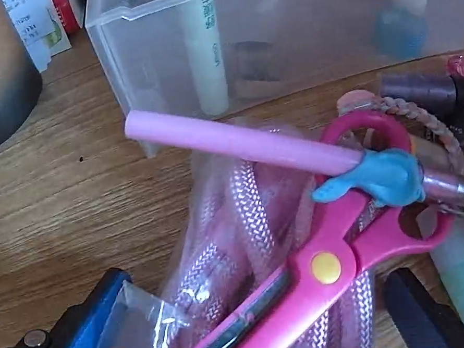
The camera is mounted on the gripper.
the pink straw located at (280, 150) long side - 7 cm
